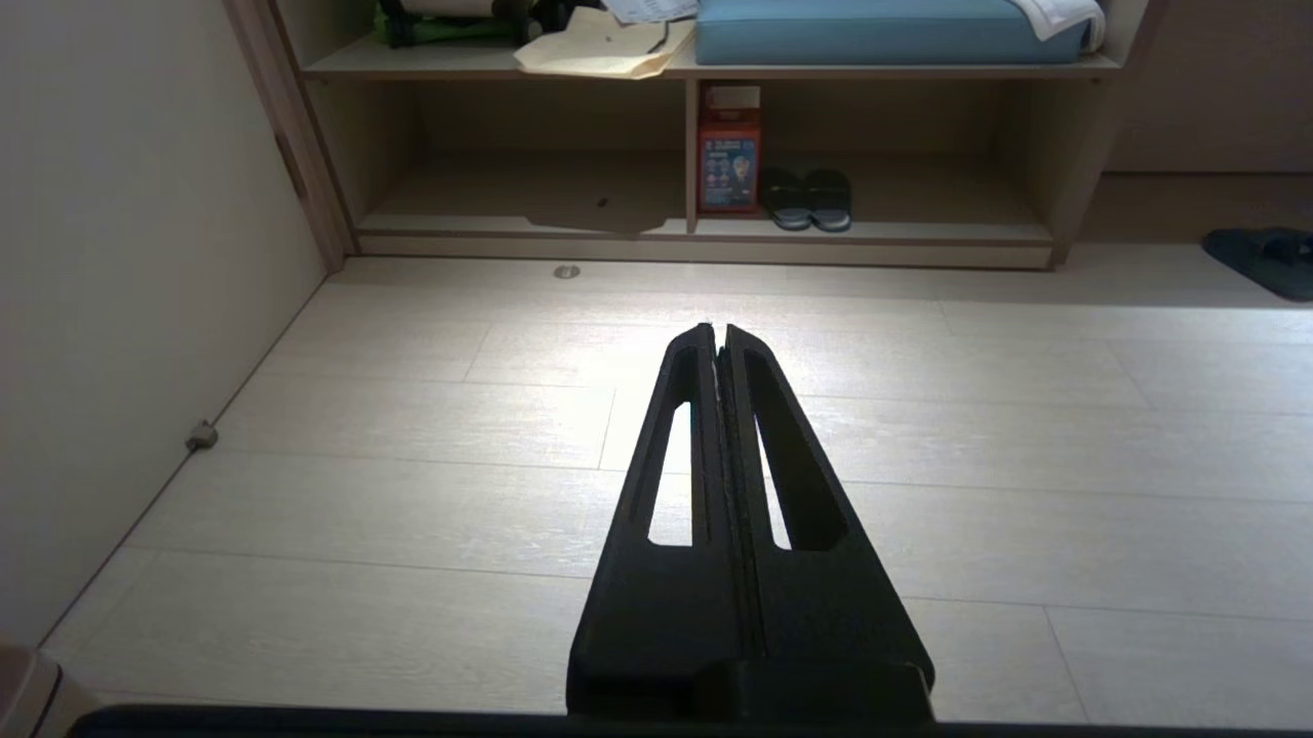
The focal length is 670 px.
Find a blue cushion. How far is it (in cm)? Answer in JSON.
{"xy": [754, 32], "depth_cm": 123.9}
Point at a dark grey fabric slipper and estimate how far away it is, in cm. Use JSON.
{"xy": [827, 182], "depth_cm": 159.3}
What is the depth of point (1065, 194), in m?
1.389
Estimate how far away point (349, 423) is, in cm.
115.9
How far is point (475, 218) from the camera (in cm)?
157.8
